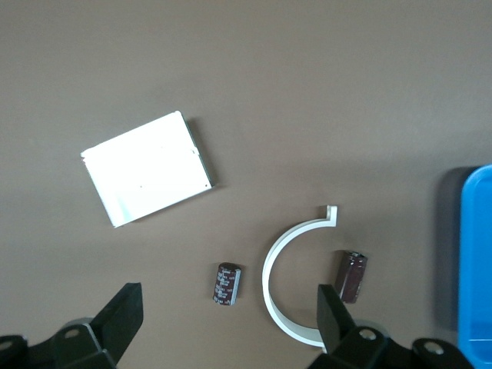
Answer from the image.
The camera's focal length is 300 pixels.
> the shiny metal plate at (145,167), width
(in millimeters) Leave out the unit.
131
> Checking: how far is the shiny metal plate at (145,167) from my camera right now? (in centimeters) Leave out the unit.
35.4
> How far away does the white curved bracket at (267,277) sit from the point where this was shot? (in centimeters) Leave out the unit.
38.5
